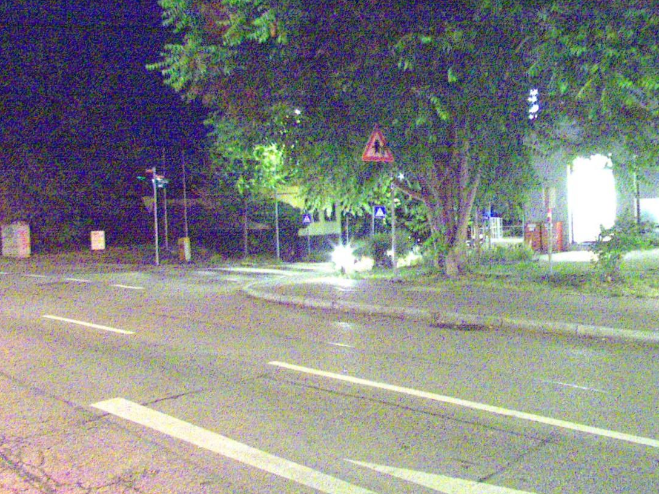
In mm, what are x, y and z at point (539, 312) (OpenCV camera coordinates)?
(3031, 914, 8433)

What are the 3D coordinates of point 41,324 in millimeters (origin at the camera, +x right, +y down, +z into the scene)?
(-4362, 1139, 9941)

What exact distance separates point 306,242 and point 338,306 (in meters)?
34.0

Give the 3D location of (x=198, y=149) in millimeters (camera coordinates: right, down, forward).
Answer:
(-6654, -4916, 32170)

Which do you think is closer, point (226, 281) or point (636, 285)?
point (636, 285)

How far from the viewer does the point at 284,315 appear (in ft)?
33.3

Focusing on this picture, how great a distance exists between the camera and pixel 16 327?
9678 mm

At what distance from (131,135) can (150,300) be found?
971 inches

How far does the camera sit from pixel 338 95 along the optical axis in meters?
9.96

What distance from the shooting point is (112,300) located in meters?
13.1

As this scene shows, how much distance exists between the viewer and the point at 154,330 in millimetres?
8961

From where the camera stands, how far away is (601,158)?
12.4m

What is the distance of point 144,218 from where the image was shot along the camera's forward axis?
45396 millimetres

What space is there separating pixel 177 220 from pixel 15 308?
3297 cm

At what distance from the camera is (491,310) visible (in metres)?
8.71

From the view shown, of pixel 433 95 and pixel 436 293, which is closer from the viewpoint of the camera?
pixel 433 95

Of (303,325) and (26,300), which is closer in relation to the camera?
(303,325)

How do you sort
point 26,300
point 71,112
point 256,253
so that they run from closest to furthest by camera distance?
point 26,300
point 71,112
point 256,253

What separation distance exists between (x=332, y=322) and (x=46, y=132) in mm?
29332

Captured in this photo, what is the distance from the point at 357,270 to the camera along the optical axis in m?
15.7

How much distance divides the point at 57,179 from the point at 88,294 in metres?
17.6

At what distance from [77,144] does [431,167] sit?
91.7ft

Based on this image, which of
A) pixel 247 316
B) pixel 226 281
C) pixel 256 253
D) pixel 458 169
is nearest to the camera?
pixel 247 316
